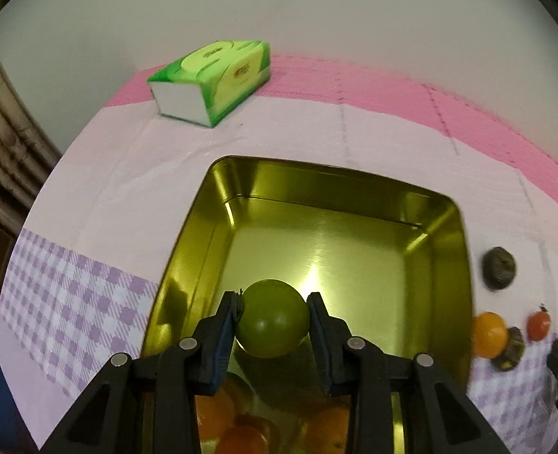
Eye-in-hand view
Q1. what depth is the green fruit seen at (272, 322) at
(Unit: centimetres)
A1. 10.1

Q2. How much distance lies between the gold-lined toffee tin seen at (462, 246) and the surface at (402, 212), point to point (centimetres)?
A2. 5.5

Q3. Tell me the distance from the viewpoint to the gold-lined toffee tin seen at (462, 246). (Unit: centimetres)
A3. 12.0

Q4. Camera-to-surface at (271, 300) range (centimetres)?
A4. 10.6

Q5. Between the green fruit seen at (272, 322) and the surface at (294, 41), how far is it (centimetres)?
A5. 41.8

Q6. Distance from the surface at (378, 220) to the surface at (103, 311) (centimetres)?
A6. 23.9

